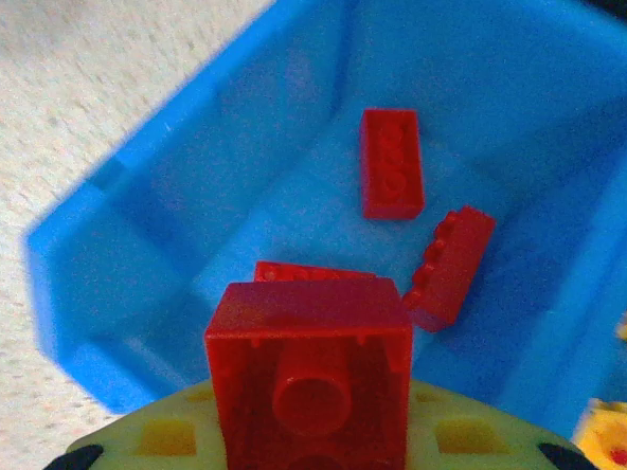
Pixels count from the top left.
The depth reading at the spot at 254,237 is 24.2 centimeters.
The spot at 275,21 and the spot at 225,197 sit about 8.1 centimeters from each other.
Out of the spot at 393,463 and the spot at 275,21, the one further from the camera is the spot at 275,21.
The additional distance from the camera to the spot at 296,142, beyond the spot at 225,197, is 3.8 centimeters.
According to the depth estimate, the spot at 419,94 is 24.5 centimeters from the camera.
